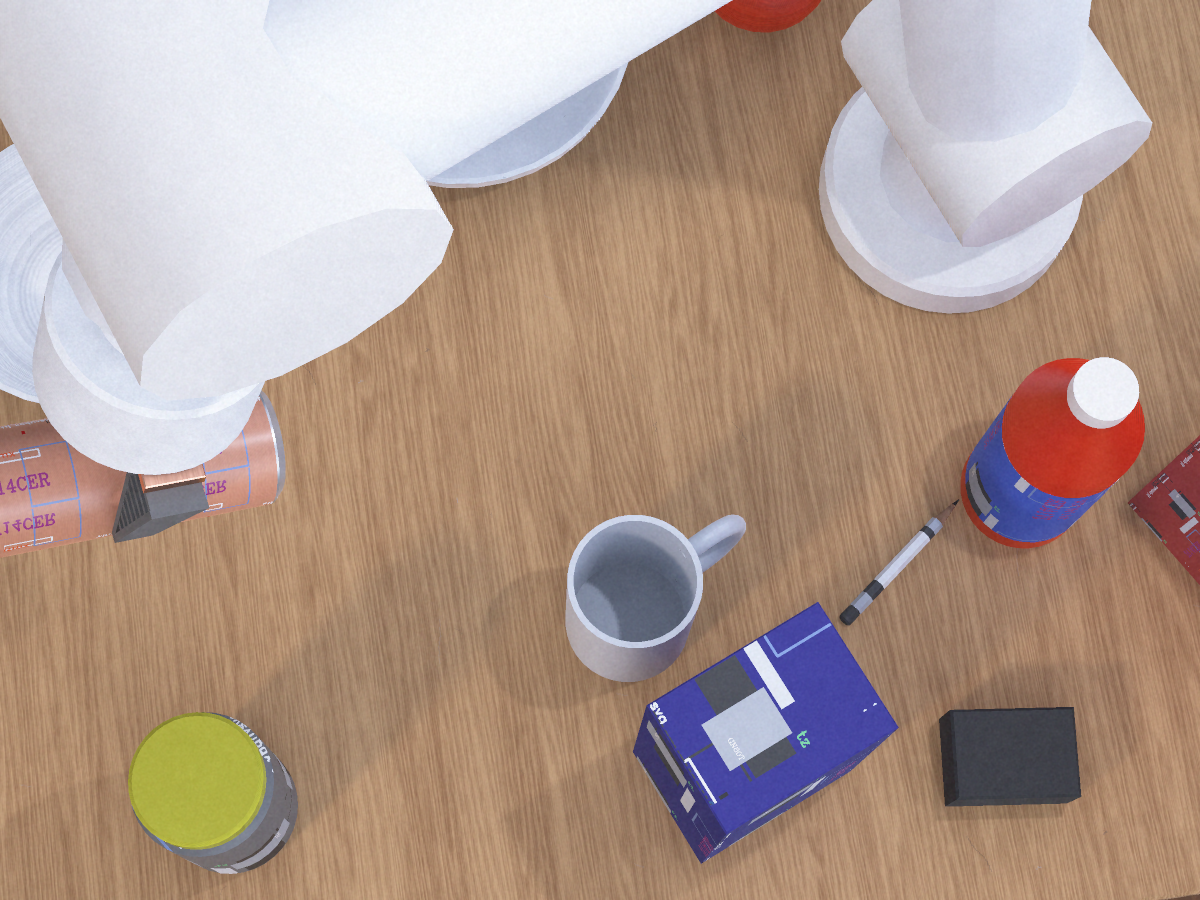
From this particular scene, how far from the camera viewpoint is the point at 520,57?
66.4 cm

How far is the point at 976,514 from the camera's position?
3.817ft

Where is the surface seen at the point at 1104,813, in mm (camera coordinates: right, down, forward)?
(259, 187, 1138)

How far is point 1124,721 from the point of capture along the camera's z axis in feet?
3.78

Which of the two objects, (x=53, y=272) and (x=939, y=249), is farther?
(x=939, y=249)

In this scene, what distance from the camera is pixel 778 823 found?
113.3 cm

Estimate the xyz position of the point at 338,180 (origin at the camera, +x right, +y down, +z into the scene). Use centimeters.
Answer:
(-7.6, -7.8, 64.2)

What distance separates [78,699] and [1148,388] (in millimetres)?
591

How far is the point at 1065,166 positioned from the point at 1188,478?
170mm

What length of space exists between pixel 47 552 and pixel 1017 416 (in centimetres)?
50.5

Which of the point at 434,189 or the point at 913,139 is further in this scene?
the point at 434,189

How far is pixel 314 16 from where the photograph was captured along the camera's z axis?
2.146 feet

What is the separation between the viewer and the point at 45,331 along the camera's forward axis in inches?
30.78

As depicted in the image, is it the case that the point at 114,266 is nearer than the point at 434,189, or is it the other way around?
the point at 114,266

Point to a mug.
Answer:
(639, 592)

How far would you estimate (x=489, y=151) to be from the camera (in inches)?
47.86

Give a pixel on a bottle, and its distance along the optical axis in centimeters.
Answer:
(1053,450), 103.7 centimeters

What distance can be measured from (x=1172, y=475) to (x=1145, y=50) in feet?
0.92

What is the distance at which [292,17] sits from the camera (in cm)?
65.5
